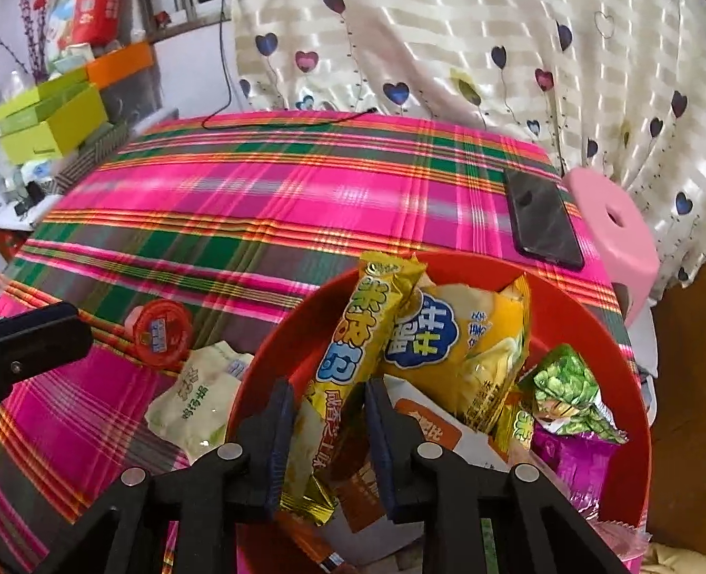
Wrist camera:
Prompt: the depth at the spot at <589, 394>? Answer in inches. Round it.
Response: 4 inches

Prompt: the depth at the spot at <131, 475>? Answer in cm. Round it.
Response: 6 centimeters

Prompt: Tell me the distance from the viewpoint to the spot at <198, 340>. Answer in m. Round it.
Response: 0.21 meters

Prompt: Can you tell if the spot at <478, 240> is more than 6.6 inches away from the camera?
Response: yes

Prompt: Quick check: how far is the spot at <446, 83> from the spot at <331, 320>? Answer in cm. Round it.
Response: 49 centimeters

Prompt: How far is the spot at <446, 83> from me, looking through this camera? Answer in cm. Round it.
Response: 45 centimeters

